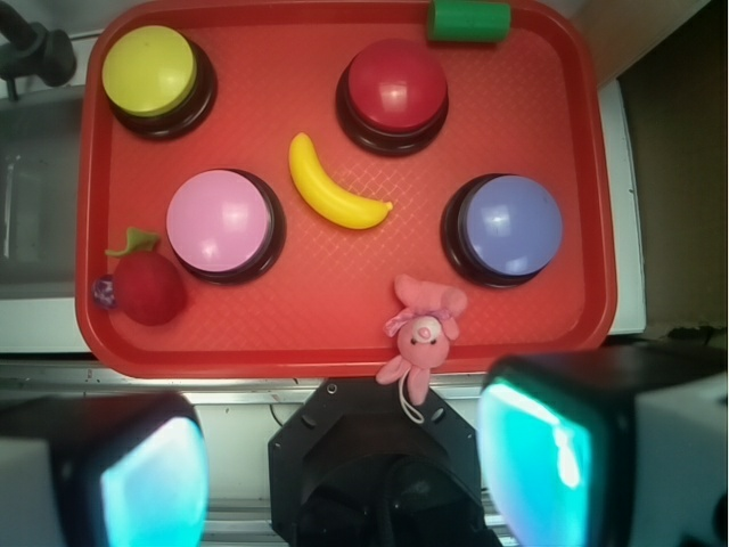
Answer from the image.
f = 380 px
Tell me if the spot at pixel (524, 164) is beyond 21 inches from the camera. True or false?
False

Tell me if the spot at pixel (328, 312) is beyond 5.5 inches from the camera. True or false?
True

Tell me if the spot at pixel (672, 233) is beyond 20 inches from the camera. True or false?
False

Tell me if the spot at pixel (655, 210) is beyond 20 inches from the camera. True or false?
False

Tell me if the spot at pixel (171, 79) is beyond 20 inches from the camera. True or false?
False

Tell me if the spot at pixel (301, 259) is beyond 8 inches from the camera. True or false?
True

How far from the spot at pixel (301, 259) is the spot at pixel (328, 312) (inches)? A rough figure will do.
2 inches

